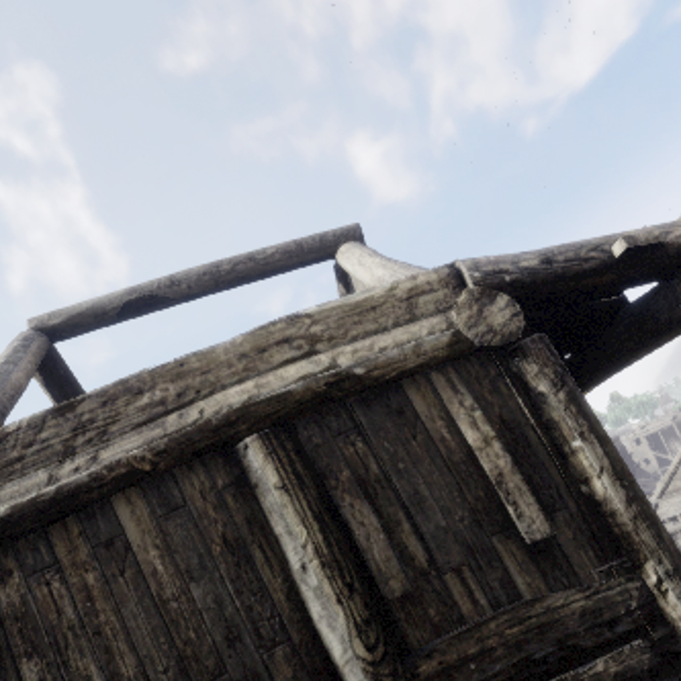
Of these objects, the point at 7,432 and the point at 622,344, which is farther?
the point at 622,344

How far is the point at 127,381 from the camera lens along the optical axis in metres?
5.47

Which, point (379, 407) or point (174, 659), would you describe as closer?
point (174, 659)

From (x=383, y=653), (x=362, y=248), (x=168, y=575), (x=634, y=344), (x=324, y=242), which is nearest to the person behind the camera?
(x=383, y=653)

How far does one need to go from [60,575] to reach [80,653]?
22.6 inches

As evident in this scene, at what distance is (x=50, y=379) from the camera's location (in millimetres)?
10907

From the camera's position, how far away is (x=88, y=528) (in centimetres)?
508

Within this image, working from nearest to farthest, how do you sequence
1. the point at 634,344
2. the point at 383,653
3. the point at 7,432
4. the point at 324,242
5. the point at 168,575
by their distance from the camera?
the point at 383,653
the point at 168,575
the point at 7,432
the point at 634,344
the point at 324,242

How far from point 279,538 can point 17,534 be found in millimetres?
1817

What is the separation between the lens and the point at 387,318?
18.5ft

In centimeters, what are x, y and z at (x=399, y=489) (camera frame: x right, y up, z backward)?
(48, -119, -510)

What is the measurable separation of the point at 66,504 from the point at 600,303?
561 centimetres

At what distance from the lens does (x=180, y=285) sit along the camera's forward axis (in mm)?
10702

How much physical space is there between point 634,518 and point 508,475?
3.65ft

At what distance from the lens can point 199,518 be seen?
5076mm

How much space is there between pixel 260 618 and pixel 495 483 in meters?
2.07

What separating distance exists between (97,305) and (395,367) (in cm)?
660

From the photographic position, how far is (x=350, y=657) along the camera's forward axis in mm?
4577

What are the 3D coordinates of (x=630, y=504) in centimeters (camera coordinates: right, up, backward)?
(237, -133, -492)

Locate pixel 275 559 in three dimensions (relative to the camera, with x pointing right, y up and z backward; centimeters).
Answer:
(-48, -167, -496)

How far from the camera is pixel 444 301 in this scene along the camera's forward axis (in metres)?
5.66

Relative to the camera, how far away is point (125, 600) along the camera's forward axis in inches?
192
